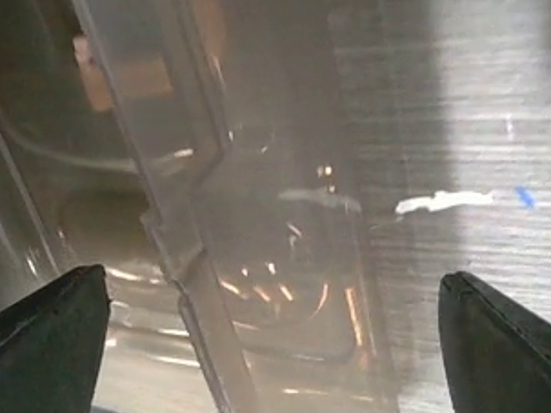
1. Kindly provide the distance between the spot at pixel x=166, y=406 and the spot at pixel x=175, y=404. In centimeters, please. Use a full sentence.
The Euclidean distance from the spot at pixel x=166, y=406 to the spot at pixel x=175, y=404 measures 0.7 centimeters.
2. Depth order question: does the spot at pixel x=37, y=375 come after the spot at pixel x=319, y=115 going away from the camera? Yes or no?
no
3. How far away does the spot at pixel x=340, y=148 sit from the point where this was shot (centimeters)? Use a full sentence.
The picture puts the spot at pixel x=340, y=148 at a depth of 21.9 centimeters.
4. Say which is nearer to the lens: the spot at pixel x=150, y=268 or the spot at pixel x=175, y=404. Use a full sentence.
Looking at the spot at pixel x=150, y=268 and the spot at pixel x=175, y=404, the camera sits closer to the spot at pixel x=150, y=268.
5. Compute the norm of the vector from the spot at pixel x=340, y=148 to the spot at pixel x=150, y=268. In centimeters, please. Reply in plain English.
Straight-line distance, the spot at pixel x=340, y=148 to the spot at pixel x=150, y=268: 12.1 centimeters.
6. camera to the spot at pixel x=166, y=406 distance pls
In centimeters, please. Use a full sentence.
The spot at pixel x=166, y=406 sits 36.5 centimeters from the camera.
